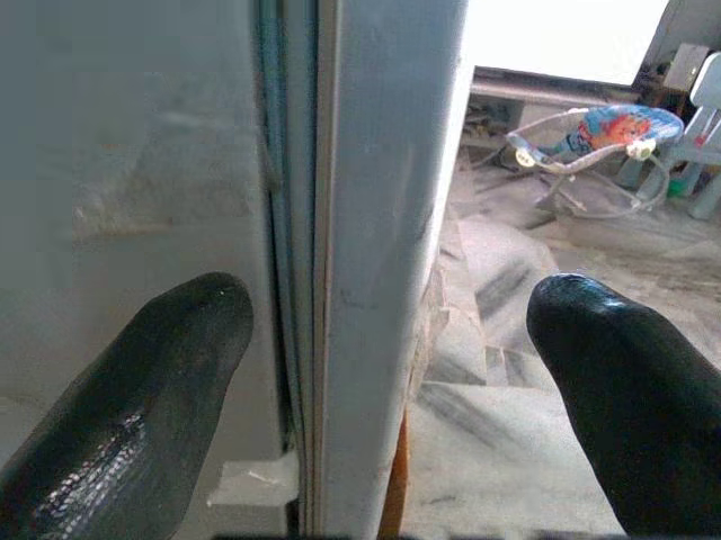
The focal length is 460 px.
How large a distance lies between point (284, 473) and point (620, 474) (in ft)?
0.439

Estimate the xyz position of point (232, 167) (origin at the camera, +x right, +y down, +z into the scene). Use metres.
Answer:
(-0.027, -0.021, 0.094)

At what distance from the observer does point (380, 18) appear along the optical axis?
7.6cm

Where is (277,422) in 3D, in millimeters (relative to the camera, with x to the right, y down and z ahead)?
(-30, 52, 158)

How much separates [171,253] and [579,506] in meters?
0.999

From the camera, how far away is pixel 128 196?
0.333ft

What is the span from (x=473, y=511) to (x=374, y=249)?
89.6 cm

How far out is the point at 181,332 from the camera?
7.2 centimetres

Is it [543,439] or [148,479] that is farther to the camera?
[543,439]

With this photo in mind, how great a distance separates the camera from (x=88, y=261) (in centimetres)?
11.1

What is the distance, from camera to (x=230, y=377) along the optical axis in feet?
0.330

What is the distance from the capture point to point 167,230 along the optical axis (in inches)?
4.21

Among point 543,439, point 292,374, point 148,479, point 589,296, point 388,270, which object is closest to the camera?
point 148,479

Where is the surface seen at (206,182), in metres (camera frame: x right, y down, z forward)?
(-0.034, -0.019, 0.099)

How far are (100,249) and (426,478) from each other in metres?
0.903

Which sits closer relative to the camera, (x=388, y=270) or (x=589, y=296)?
(x=589, y=296)

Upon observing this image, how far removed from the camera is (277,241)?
0.107 metres

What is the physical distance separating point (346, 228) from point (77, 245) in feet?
0.214

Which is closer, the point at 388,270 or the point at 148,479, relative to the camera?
the point at 148,479

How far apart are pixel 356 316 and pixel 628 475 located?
0.066 m

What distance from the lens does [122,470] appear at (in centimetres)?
5.6

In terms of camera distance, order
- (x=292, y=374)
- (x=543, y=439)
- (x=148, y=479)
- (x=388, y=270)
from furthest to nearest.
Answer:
(x=543, y=439) > (x=292, y=374) > (x=388, y=270) > (x=148, y=479)

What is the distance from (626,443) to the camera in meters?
0.070
